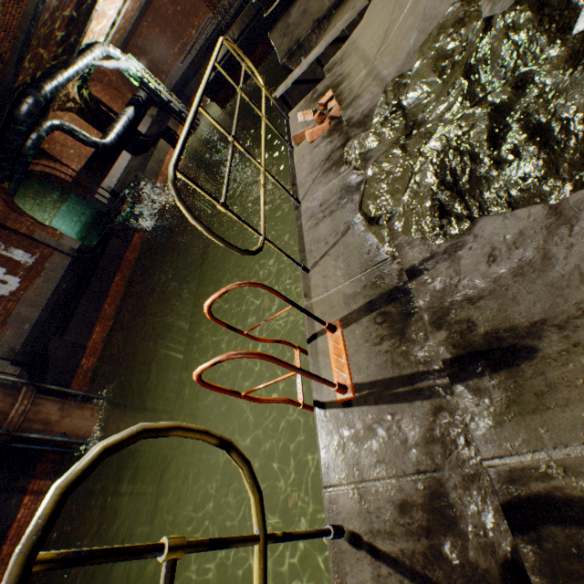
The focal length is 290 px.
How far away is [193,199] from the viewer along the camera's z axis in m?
18.1

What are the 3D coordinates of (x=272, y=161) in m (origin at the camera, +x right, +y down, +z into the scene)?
(-1.15, -7.67, 17.09)

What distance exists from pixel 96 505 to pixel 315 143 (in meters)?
10.8

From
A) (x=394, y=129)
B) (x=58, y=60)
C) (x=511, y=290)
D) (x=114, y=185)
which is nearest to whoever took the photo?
(x=511, y=290)

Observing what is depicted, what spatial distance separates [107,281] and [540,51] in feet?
42.9

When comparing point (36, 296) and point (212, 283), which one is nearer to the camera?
point (36, 296)

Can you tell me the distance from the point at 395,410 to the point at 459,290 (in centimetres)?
70

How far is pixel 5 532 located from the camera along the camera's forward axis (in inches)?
266

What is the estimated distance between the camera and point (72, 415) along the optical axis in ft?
23.4

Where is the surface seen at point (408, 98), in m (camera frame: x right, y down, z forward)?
(0.92, -1.53, 2.30)

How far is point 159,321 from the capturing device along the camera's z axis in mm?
12414

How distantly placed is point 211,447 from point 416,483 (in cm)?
984

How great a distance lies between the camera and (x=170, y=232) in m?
15.6

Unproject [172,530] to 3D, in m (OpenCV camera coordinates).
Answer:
(-3.64, 7.24, 8.86)

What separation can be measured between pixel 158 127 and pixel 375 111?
24.1 m

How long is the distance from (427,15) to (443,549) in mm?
3724

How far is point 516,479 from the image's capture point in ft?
3.43

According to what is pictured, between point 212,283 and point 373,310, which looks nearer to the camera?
point 373,310

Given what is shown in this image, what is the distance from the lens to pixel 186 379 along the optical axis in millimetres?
11953

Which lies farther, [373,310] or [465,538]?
[373,310]

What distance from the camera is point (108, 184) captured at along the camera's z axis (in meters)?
16.5

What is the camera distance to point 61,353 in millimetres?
9164

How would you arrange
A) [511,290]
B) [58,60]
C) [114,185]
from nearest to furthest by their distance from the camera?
[511,290]
[58,60]
[114,185]
